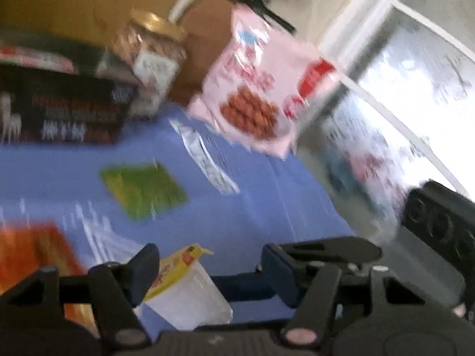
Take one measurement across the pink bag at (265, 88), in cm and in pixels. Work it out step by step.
Real size ~ 18.6 cm
Endpoints: (216, 60), (303, 111)
Size in the image = sqrt((303 - 216)**2 + (111 - 60)**2) = 101 px
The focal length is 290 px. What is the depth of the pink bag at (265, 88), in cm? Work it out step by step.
Depth = focal length * real size / size in the image = 290 * 18.6 / 101 = 53.4 cm
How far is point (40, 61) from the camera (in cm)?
29.5
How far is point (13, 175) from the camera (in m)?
0.21
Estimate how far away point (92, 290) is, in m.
0.08
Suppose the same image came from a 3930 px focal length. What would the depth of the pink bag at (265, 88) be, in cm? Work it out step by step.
Depth = focal length * real size / size in the image = 3930 * 18.6 / 101 = 723.7 cm
